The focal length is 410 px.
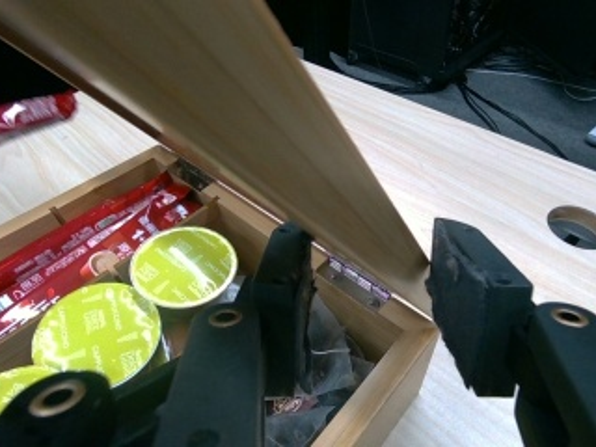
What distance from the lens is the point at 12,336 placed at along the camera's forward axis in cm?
20.0

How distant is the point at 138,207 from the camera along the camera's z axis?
0.821 ft

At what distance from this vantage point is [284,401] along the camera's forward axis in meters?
0.182

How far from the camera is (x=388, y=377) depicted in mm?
164

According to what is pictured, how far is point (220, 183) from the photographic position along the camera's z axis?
25.7 centimetres

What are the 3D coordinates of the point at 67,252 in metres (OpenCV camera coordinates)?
(-0.124, 0.016, 0.231)

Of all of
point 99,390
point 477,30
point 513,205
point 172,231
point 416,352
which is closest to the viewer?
point 99,390

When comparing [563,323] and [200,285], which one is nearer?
[563,323]

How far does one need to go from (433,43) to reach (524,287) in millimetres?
1769

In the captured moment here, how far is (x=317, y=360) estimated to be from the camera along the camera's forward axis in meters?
0.183

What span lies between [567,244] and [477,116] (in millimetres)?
1452

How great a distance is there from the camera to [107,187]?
0.892 ft

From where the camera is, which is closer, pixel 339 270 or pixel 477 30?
pixel 339 270

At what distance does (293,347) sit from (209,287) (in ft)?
0.462

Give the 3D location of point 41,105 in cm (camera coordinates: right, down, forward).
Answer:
(-14.3, -6.6, 24.0)

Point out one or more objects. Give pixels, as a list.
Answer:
- lid (224, 103)

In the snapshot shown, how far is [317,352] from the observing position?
18.2 centimetres

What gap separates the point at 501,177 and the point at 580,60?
4.868 ft
